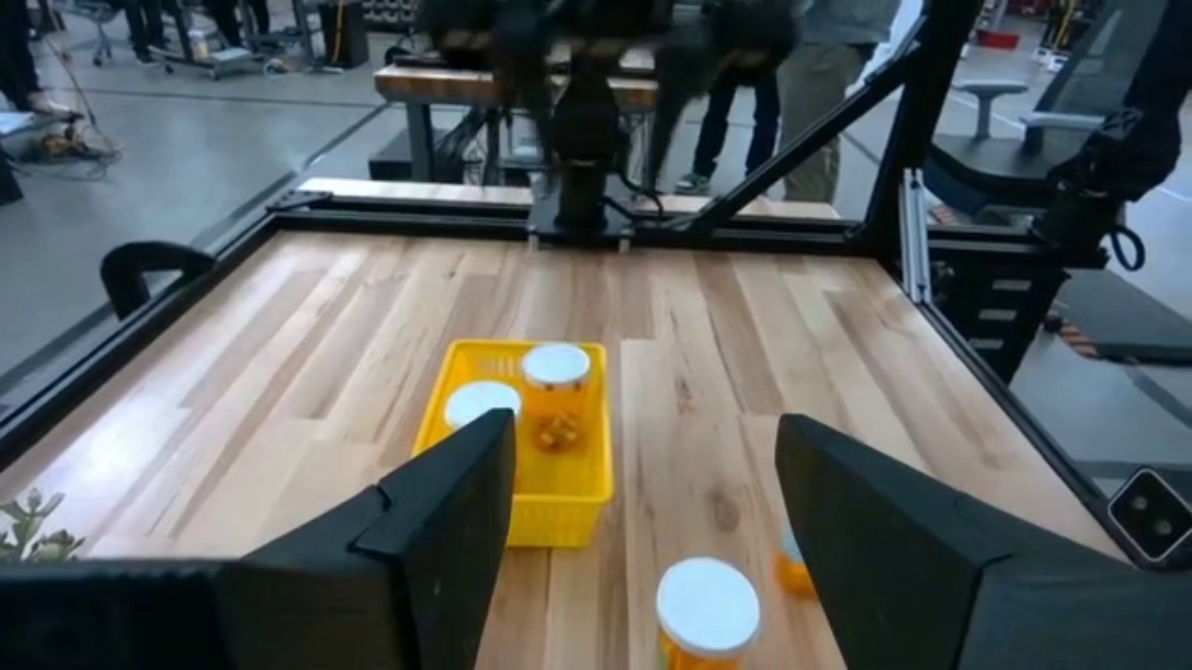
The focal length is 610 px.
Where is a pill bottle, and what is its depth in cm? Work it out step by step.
Location: (555, 363)
Edges: (556, 345), (556, 451)
Span in pixels = 451 - 345 = 106 px
Actual span: about 7.4 cm
Distance = focal length * actual span / span in pixels = 610 * 7.4 / 106 = 42.6 cm
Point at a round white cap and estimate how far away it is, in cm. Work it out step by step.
Location: (710, 607)
Edges: (656, 607), (758, 607)
Span in pixels = 758 - 656 = 102 px
Actual span: about 4.5 cm
Distance = focal length * actual span / span in pixels = 610 * 4.5 / 102 = 26.9 cm
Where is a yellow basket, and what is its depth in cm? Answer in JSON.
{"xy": [565, 481], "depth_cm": 40.7}
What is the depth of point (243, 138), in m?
3.830
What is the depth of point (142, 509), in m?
0.372
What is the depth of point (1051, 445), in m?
0.454
